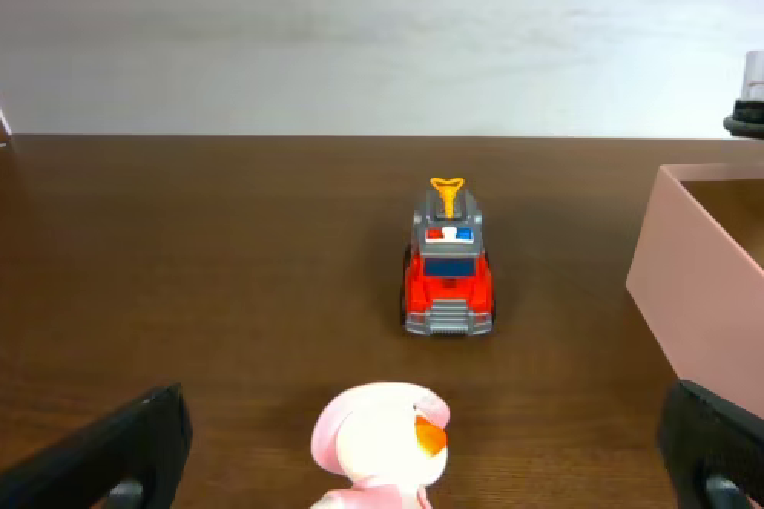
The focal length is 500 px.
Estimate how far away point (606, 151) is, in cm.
58.8
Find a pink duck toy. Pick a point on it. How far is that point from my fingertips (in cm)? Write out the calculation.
Where the fingertips would meet: at (423, 410), depth ~ 9.5 cm
Pink duck toy: at (381, 437), depth ~ 22.9 cm
Ahead = object depth - fingertip depth = 22.9 - 9.5 = 13.4 cm
Right of the fingertips ~ -2.1 cm
Down from the fingertips ~ 6.0 cm
Straight-line distance = sqrt(ahead**2 + right**2 + down**2) = sqrt(13.4**2 + (-2.1)**2 + 6.0**2) = 14.8 cm
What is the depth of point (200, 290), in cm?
38.6
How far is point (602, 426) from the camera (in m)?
0.28
